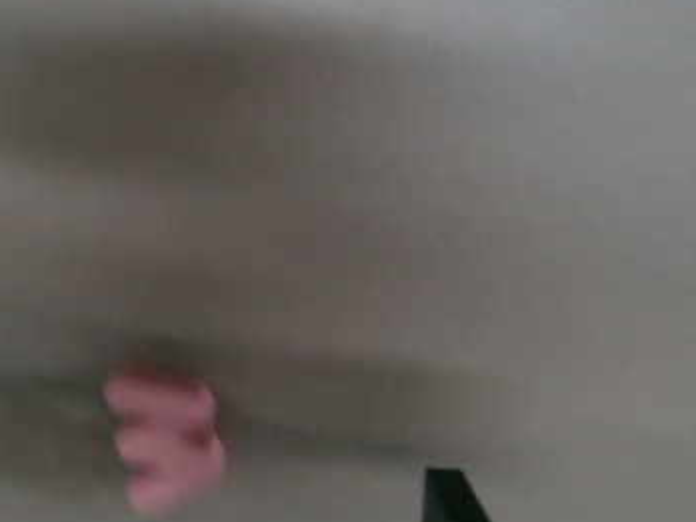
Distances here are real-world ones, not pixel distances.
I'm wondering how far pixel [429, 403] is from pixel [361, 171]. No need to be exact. I get 0.06 metres.
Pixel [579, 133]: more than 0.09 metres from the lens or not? yes
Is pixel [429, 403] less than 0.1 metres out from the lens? no
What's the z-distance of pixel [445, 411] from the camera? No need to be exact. 0.20 metres or so.
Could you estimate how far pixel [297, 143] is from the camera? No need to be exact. 0.17 metres.
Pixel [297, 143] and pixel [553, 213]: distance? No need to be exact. approx 0.06 metres
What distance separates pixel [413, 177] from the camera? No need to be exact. About 0.18 metres.
